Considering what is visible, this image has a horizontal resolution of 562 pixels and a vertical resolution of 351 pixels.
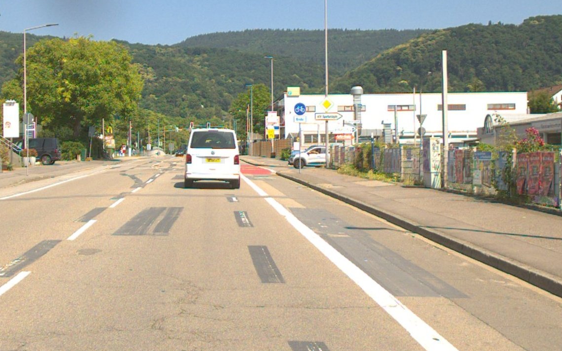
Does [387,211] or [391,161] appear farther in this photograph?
[391,161]

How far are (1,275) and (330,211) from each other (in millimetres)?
10675

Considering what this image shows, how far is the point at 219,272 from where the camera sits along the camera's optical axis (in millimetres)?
9747

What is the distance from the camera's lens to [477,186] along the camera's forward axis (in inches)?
827

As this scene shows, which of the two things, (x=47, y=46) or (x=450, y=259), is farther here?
(x=47, y=46)

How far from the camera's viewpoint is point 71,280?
356 inches

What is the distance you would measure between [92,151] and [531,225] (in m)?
67.7

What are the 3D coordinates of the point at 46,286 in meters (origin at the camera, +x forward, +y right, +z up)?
(8.64, -2.57, -1.16)

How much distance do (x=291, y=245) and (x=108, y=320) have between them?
5.84 metres

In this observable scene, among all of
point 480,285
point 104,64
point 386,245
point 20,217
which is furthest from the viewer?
point 104,64

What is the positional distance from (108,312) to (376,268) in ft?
13.7

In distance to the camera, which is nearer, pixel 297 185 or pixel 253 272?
pixel 253 272

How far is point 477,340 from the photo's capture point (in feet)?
22.0

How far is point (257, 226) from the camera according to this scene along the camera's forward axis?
15.0m

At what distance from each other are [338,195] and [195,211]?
6448 mm

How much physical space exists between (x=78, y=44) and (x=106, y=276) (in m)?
67.1

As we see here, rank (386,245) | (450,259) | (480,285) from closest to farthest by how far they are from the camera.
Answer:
(480,285)
(450,259)
(386,245)

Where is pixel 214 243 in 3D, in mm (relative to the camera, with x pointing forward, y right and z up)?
(12676, -1062, -1025)

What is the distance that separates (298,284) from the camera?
9.03m

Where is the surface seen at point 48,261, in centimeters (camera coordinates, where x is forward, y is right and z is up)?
(1041, -307, -108)

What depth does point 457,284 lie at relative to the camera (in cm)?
946

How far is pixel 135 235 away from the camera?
1331 cm

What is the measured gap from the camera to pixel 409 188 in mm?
23793
